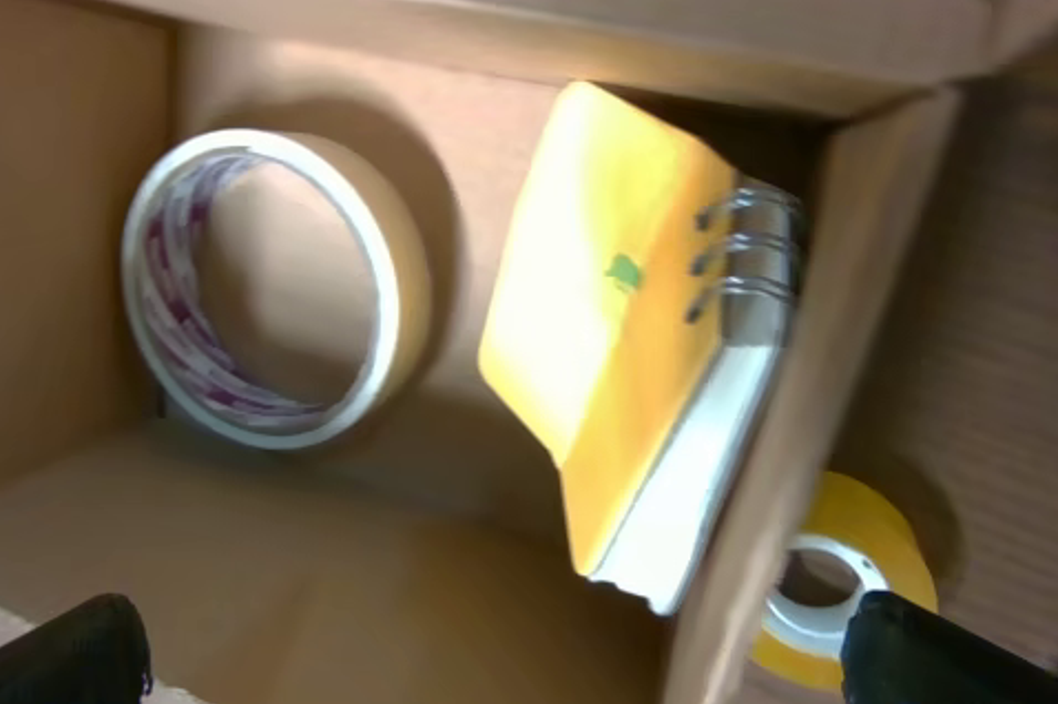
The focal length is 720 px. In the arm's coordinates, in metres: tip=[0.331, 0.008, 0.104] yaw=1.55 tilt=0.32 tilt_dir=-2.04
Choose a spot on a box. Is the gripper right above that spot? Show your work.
Box: pixel (375, 616)
Going straight down, the gripper lands at: (579, 464)
Error right in the picture ≈ -0.050 m
Error up in the picture ≈ -0.047 m
Picture right, in the arm's axes = (cos(yaw), sin(yaw)) = (cos(1.55), sin(1.55)) = (0.021, 1.000)
Picture up, in the arm's axes = (-sin(yaw), cos(yaw)) = (-1.000, 0.021)
Move = error right × picture right + error up × picture up = -0.050 × (0.021, 1.000) + (-0.047) × (-1.000, 0.021) = (0.046, -0.051) m
Target = tip + move = (0.331, 0.008) + (0.046, -0.051) = (0.377, -0.043) m
Length of the move = √(0.046² + (-0.051)²) = 0.069 m
Lined up (within 0.02 m)? 0.069 ≥ 0.02, so no
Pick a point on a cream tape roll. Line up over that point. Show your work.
Cream tape roll: pixel (242, 410)
Going straight down, the gripper lands at: (579, 464)
Error right in the picture ≈ -0.110 m
Error up in the picture ≈ -0.009 m, after correcting for the viewing angle (in raw pixels, the point is above the landing spot)
Picture right, in the arm's axes = (cos(yaw), sin(yaw)) = (cos(1.55), sin(1.55)) = (0.021, 1.000)
Picture up, in the arm's axes = (-sin(yaw), cos(yaw)) = (-1.000, 0.021)
Move = error right × picture right + error up × picture up = -0.110 × (0.021, 1.000) + (-0.009) × (-1.000, 0.021) = (0.007, -0.110) m
Target = tip + move = (0.331, 0.008) + (0.007, -0.110) = (0.338, -0.102) m
Length of the move = √(0.007² + (-0.110)²) = 0.110 m
Lined up already (within 0.02 m)? 0.110 ≥ 0.02, so no
